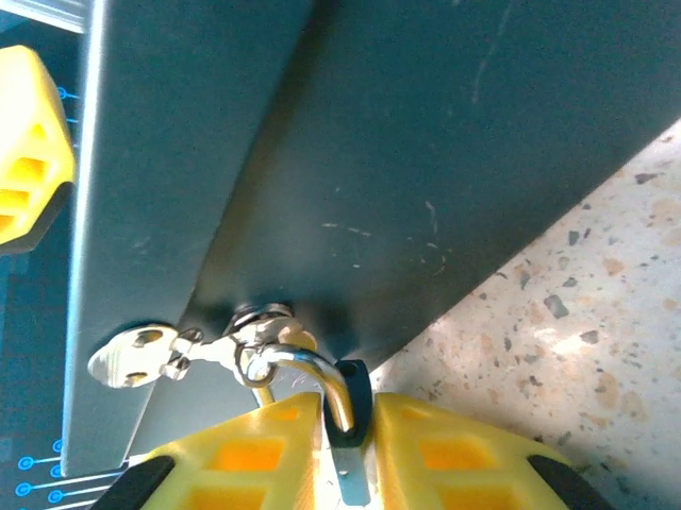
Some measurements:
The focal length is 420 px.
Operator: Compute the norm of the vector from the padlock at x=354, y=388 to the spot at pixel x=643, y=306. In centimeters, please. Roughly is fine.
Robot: Estimated: 6 centimeters.
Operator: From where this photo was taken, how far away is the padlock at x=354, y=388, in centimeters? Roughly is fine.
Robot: Looks like 9 centimeters.
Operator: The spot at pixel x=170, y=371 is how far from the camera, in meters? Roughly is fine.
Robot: Depth: 0.07 meters.
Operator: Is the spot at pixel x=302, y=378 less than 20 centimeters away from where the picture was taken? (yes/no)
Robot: yes
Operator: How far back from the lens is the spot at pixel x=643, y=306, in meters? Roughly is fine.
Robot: The camera is 0.06 meters from the spot at pixel x=643, y=306.
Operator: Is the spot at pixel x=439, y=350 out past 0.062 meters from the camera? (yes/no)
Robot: yes
